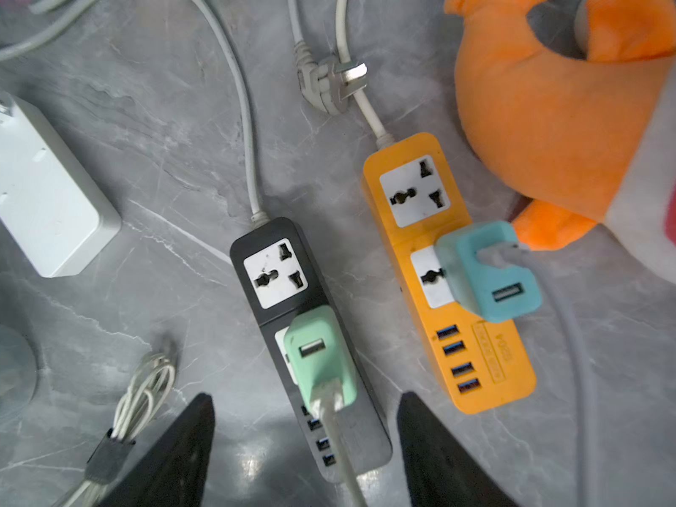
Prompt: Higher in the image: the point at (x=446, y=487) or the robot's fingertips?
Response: The robot's fingertips

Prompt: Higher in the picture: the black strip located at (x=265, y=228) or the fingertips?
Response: The black strip located at (x=265, y=228)

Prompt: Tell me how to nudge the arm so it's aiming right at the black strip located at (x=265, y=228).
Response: Left: 0.023 m / up: 0.012 m

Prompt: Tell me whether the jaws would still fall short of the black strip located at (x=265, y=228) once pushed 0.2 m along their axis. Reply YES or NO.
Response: NO

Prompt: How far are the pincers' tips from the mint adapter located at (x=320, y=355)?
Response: 0.042 m

